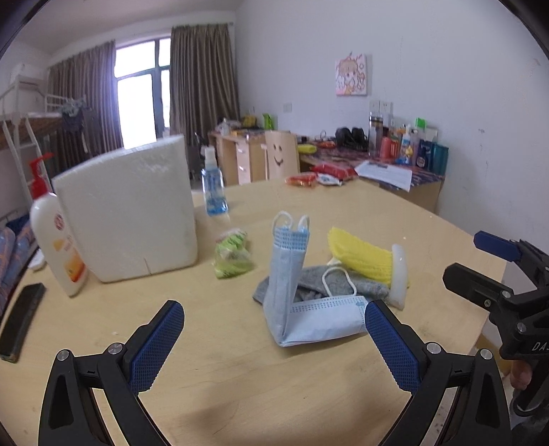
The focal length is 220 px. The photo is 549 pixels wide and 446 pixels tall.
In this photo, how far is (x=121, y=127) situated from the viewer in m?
2.669

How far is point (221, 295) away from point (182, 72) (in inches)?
146.44

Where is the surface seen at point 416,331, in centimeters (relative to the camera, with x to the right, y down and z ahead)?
(14.6, 10.8, 16.9)

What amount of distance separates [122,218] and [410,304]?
347 mm

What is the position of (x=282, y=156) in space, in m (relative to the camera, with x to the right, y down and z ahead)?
(0.039, -0.335, 1.067)

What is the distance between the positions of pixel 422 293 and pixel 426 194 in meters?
0.807

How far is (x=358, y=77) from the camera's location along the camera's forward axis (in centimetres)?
112.2

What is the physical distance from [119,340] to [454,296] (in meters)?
0.401

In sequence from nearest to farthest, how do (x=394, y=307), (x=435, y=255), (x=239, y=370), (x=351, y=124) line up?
1. (x=239, y=370)
2. (x=394, y=307)
3. (x=435, y=255)
4. (x=351, y=124)

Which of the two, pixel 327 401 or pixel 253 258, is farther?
pixel 253 258

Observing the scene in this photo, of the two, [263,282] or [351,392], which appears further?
[263,282]

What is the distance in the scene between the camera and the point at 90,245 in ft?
0.668

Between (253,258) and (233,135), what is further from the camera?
(233,135)

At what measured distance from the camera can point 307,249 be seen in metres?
0.309

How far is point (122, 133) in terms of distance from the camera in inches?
107.49

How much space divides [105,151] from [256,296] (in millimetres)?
3724

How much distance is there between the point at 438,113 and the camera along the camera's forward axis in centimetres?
75.5

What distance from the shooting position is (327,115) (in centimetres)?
151.6

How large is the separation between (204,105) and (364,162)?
10.154ft

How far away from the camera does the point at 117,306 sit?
0.202m

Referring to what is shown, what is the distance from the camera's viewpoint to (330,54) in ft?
4.112

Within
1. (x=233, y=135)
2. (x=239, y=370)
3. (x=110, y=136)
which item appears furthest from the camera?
(x=110, y=136)

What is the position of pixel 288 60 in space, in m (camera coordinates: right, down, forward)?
(0.136, -1.616, 1.734)
